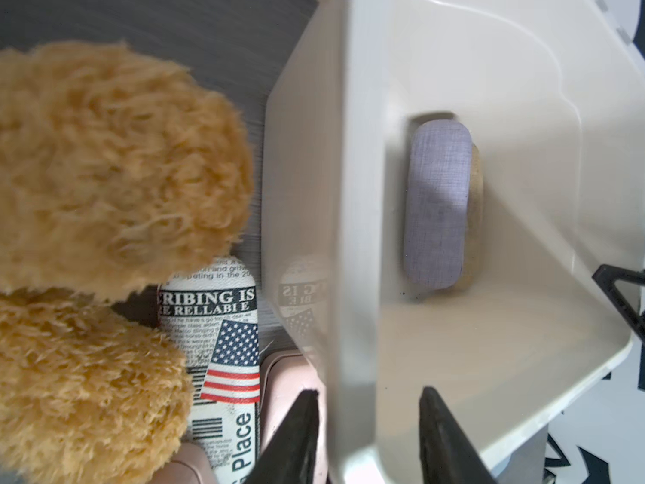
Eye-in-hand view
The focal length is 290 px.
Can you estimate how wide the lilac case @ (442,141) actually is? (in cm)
5.8 cm

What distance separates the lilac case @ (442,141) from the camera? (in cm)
27.7 cm

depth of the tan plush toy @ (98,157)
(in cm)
6.8 cm

